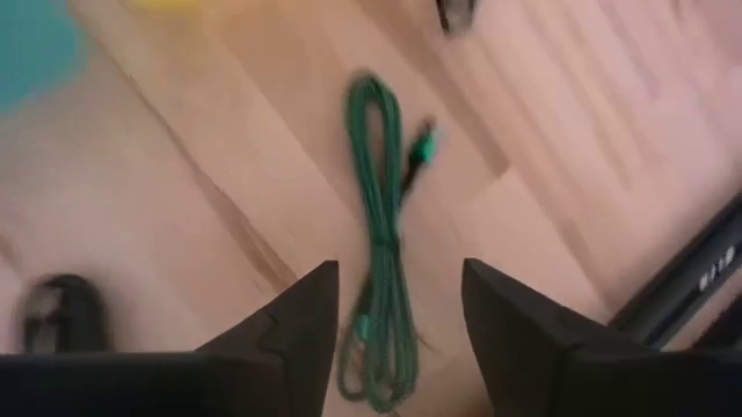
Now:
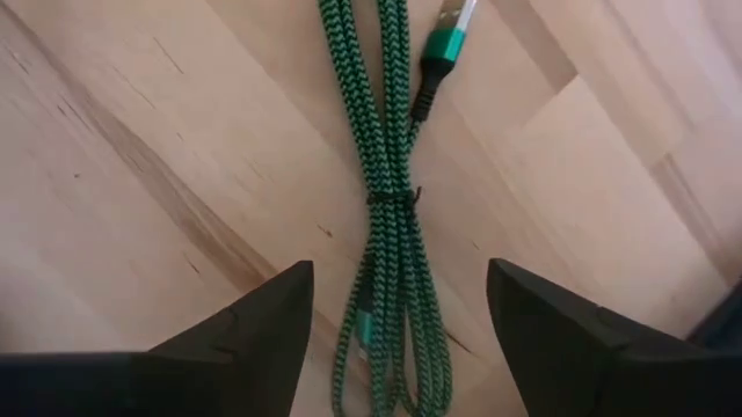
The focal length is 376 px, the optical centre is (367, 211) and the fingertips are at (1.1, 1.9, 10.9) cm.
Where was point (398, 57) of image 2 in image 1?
[394, 157]
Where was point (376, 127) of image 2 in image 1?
[378, 196]
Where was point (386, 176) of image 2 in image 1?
[383, 229]
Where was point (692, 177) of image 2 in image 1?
[588, 239]
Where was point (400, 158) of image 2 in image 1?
[392, 217]
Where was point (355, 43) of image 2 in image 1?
[368, 145]
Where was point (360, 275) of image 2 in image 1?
[362, 293]
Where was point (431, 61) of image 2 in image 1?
[415, 161]
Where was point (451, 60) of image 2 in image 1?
[428, 162]
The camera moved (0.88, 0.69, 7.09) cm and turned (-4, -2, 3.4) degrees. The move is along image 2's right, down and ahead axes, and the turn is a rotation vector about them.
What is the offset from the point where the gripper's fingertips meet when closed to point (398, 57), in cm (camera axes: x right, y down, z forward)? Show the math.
Match in image 1: (394, 157)
Lens distortion: small
Corrected for the turn = (394, 157) rotated by (4, 2, -3.4) degrees = (404, 128)
Shift in y = 128 - 57 = 71 px
Pixels from centre = 128 - 211 = -83 px
Depth = (focal length * move down - pixels from centre * move ahead) / shift = (376 * 0.69 - (-83) * 7.09) / 71 = (259.44 - (-588.47)) / 71 = 847.91 / 71 = 11.9 cm
Right of the camera = (x - centre x) * depth / focal length = (398 - 367) * 11.9 / 376 = 1.0 cm
Down from the camera = (y - centre y) * depth / focal length = (57 - 211) * 11.9 / 376 = -4.9 cm
From the fingertips = (right, down, depth) - fingertips = (1.0, -4.9, 11.9) - (1.1, 1.9, 10.9) = (-0.1, -6.8, 1.0) cm
If I closed now, would that point be between the fingertips? no
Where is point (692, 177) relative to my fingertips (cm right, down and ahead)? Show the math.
Match in image 1: (588, 239)
Lens distortion: small
Corrected for the turn = (588, 239) rotated by (4, 2, -3.4) degrees = (606, 199)
Shift in x = 606 - 692 = -86 px
Pixels from centre = 606 - 367 = 239 px
Depth = (focal length * move right - pixels from centre * move ahead) / shift = (376 * 0.88 - 239 * 7.09) / (-86) = (330.88 - 1694.51) / (-86) = -1363.63 / (-86) = 15.9 cm
Right of the camera = (x - centre x) * depth / focal length = (692 - 367) * 15.9 / 376 = 13.7 cm
Down from the camera = (y - centre y) * depth / focal length = (177 - 211) * 15.9 / 376 = -1.4 cm
From the fingertips = (right, down, depth) - fingertips = (13.7, -1.4, 15.9) - (1.1, 1.9, 10.9) = (12.6, -3.3, 5.0) cm
If I closed now, would that point be between the fingertips? no
